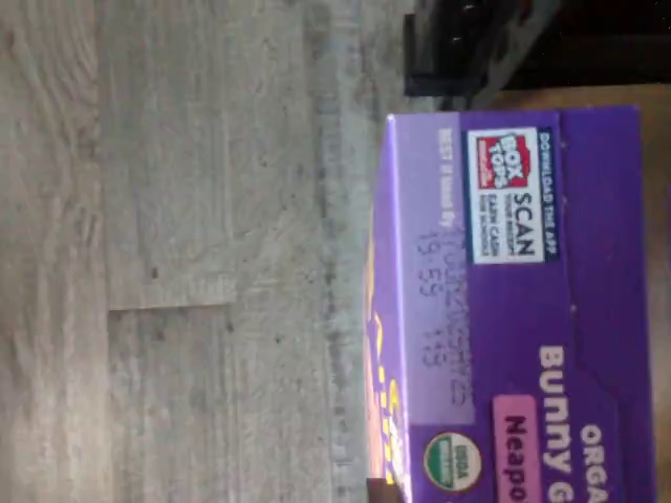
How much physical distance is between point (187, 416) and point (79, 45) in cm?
26.0

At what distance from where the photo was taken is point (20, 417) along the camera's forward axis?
41.4 centimetres

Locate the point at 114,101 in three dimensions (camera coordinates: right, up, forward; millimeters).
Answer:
(-155, 109, 430)

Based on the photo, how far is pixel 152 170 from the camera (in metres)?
0.427

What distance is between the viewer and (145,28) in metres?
0.433

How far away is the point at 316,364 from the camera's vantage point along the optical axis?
1.373 feet

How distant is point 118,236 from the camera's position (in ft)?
1.389

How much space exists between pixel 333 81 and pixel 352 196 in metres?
0.080

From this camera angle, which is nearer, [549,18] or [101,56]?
[549,18]

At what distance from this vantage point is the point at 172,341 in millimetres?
418

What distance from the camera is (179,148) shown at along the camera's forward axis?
0.428 metres

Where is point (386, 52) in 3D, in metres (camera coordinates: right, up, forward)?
(0.029, 0.144, 0.435)

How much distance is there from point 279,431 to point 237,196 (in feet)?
0.519

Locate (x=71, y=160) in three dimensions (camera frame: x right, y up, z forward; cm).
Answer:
(-18.3, 6.8, 42.7)

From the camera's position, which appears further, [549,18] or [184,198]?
[184,198]

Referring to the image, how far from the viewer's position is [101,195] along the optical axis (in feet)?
1.396

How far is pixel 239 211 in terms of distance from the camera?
0.425 metres

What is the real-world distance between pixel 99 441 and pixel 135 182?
0.562 ft

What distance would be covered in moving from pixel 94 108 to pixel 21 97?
0.164 ft

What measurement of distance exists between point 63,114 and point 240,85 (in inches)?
4.75

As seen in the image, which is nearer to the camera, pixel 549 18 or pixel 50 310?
pixel 549 18
